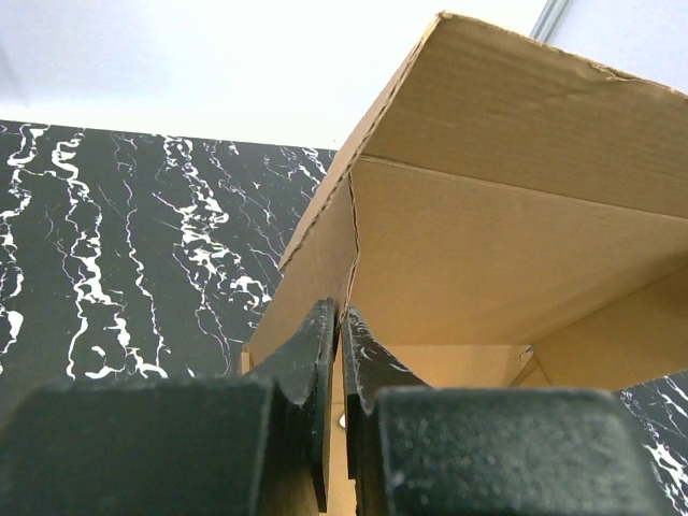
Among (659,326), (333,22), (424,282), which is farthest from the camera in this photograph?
(333,22)

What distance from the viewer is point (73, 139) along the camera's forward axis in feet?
1.692

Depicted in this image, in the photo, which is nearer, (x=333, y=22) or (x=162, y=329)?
(x=162, y=329)

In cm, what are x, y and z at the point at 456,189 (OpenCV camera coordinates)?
(4.3, -2.8, 16.4)

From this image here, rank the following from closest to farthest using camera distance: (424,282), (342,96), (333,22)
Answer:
1. (424,282)
2. (333,22)
3. (342,96)

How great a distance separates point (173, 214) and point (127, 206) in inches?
1.85

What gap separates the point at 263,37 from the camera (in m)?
0.594

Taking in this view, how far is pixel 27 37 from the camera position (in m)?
0.482

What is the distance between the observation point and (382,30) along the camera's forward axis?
66.6 centimetres

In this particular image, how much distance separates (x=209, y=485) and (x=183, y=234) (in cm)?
44.0

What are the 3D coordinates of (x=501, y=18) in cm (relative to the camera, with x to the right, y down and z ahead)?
(28.4, -44.2, 75.4)

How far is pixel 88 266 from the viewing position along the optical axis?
1.204ft

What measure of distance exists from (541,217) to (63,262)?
1.235 feet

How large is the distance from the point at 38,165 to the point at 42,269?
6.87 inches

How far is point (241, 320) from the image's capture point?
37.2cm

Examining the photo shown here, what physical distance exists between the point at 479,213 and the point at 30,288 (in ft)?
1.138

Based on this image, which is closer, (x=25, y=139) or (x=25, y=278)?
(x=25, y=278)

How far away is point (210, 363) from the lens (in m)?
0.329

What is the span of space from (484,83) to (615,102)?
0.047m

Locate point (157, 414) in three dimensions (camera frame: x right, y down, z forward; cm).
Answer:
(-1.5, 1.2, 3.3)

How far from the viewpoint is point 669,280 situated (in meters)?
0.280

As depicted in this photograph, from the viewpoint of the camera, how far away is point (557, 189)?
17.1 centimetres

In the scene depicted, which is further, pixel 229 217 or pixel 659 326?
pixel 229 217
